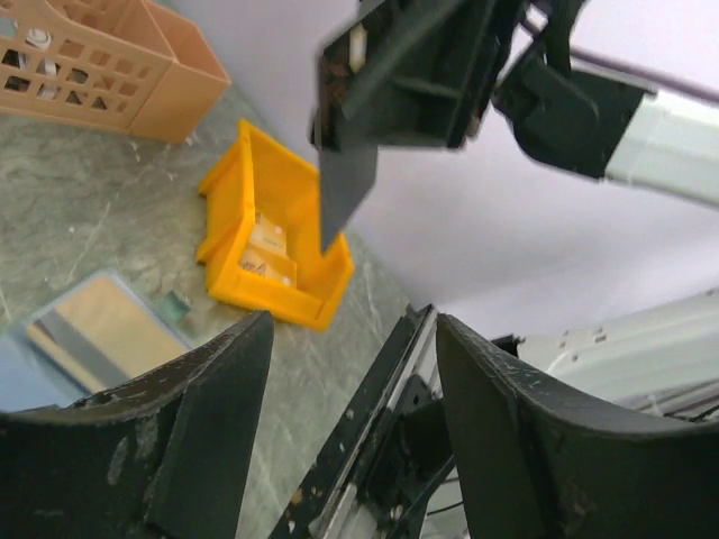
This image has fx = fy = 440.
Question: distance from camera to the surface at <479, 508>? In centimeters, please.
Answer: 10.1

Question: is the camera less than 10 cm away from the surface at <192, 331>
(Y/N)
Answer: N

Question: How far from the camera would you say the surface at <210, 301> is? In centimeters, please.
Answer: 36.9

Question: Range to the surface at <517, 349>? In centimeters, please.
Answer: 38.5

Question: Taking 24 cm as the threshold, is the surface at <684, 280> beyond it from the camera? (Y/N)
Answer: Y

